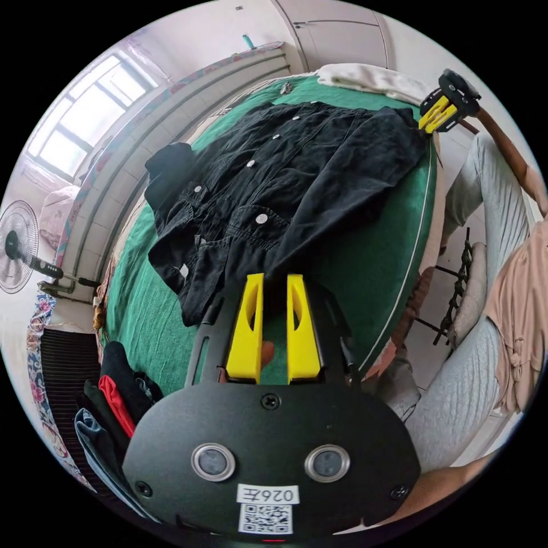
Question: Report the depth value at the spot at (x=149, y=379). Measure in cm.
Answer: Depth: 29.0 cm.

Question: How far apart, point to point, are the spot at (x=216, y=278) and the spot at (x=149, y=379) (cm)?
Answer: I'd say 35.3 cm.

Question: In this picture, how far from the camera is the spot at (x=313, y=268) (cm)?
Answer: Close to 22.5 cm.

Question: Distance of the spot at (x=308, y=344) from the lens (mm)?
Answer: Its depth is about 73 mm.

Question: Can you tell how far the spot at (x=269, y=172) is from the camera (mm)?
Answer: Roughly 275 mm from the viewpoint.

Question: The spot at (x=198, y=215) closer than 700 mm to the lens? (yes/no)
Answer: Yes.

